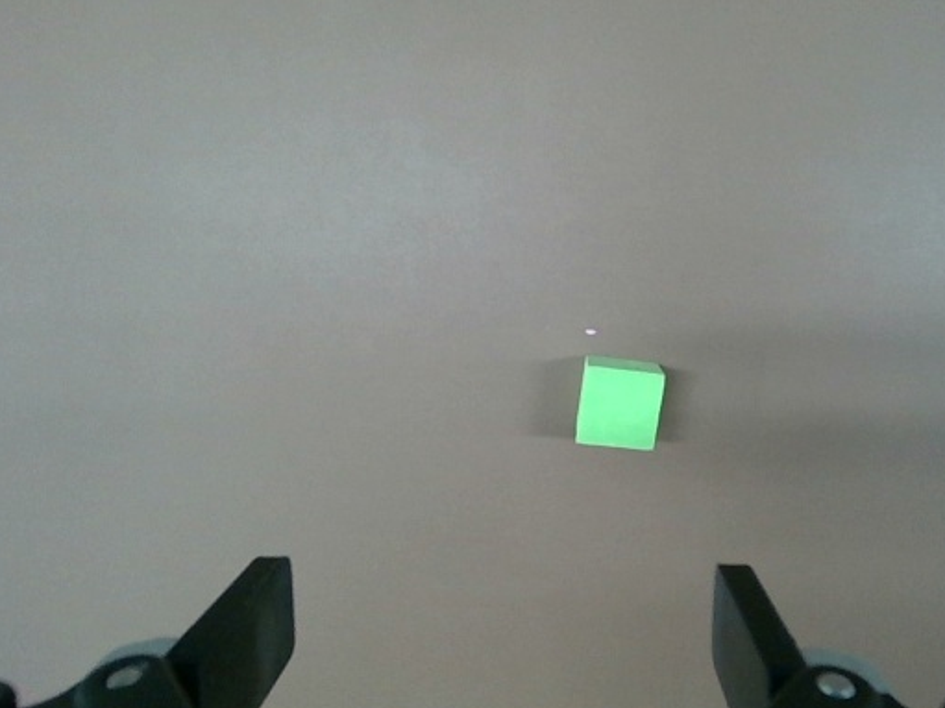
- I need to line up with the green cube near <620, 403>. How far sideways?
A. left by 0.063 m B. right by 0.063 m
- B. right by 0.063 m
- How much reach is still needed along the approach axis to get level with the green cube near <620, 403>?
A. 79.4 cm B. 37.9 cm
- B. 37.9 cm
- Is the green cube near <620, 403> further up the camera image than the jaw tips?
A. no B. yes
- B. yes
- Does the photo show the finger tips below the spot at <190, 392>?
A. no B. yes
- B. yes
